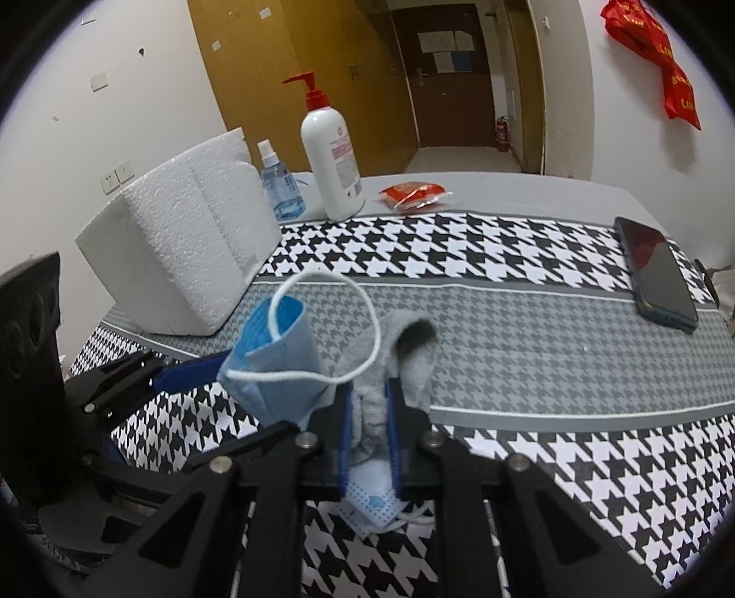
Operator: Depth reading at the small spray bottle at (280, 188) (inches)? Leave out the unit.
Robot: 14.7
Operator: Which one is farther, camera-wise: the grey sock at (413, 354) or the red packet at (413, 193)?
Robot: red packet
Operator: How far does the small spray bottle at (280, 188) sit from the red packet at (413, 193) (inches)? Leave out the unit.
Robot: 7.8
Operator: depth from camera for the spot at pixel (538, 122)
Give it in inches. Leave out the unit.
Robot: 67.8
